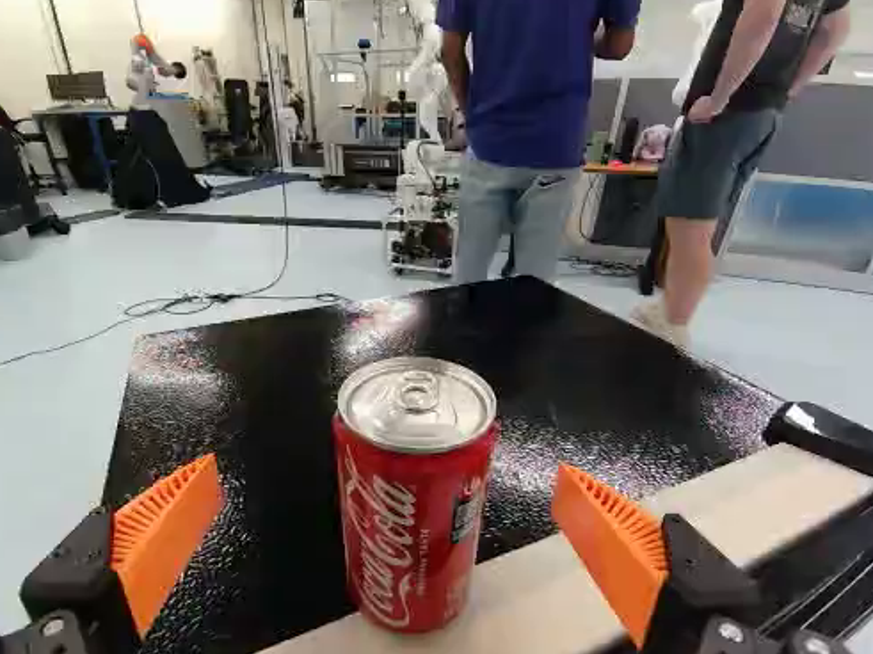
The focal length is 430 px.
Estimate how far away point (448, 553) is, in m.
0.153
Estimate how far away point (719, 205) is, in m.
1.638
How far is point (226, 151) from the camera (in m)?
7.399
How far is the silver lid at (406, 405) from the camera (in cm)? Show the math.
Actual size ≈ 5.2 cm
Edges: (338, 405), (495, 405)
Size in the image = 495 − 338 = 157 px
Depth = focal length × actual size ÷ size in the image = 430 × 5.2 ÷ 157 = 14.2 cm
